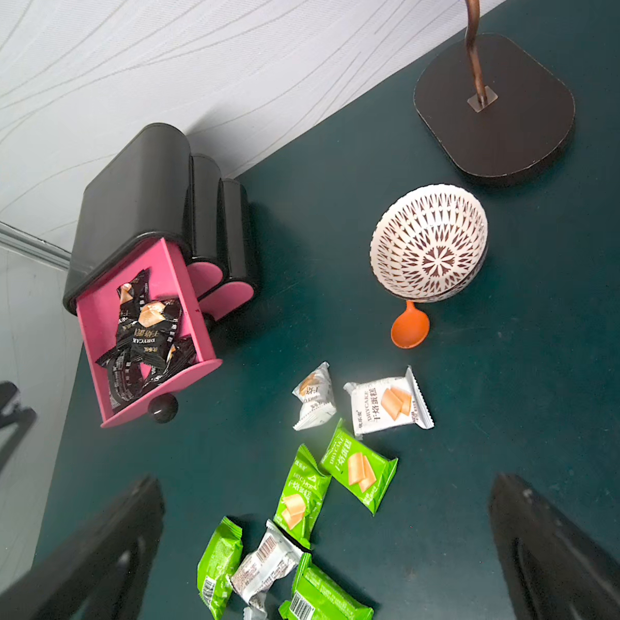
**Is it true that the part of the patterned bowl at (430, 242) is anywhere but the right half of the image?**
No.

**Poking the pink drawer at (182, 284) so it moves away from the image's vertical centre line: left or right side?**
Right.

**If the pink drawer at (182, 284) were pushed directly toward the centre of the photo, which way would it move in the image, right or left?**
Right.

